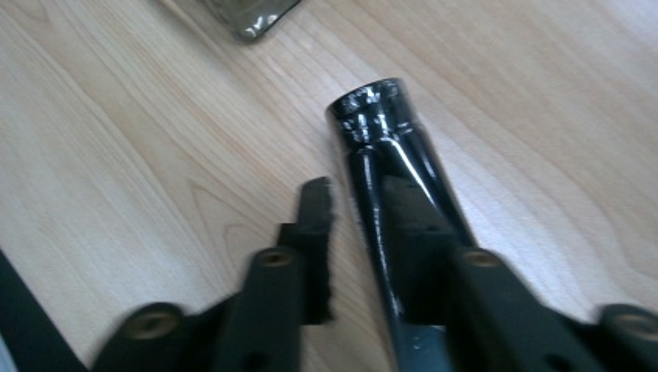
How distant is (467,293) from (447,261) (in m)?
0.012

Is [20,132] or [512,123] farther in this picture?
[20,132]

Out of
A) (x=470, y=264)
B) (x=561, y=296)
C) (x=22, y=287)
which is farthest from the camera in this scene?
(x=22, y=287)

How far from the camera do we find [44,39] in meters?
0.199

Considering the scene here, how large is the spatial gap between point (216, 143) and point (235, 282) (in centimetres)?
7.3

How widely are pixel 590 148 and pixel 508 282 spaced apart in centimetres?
13.9

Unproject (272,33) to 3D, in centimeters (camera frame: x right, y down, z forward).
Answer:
(-3.1, -8.4, 18.5)

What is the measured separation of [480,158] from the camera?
0.165 meters

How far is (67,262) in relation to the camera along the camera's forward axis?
0.177 metres

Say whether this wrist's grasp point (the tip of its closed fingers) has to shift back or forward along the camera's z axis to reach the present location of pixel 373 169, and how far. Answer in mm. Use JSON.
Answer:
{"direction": "forward", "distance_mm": 18}

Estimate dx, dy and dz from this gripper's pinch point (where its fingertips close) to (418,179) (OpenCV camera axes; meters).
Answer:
(0.025, -0.009, 0.015)

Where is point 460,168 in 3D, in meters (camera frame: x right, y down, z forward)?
(0.065, -0.009, 0.165)

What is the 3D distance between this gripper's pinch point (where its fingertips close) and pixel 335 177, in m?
0.059

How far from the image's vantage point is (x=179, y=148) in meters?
0.180

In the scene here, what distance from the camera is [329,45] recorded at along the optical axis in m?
0.181

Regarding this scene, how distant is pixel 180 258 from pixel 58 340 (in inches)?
2.98

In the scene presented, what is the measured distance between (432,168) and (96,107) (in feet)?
0.604

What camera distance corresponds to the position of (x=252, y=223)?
17.1 cm

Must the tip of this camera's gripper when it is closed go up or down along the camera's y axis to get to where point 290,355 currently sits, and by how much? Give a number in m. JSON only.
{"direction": "down", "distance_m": 0.018}

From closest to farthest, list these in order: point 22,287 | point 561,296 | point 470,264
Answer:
point 470,264 → point 561,296 → point 22,287

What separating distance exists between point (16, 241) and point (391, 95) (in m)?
0.210

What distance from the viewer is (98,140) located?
0.186m

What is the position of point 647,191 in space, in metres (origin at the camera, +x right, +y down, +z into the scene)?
(0.149, 0.003, 0.156)

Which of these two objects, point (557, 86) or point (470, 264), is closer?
point (470, 264)

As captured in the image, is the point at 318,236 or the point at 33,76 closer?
the point at 318,236

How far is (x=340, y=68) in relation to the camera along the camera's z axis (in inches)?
7.02

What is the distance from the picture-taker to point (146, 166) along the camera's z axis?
181 millimetres
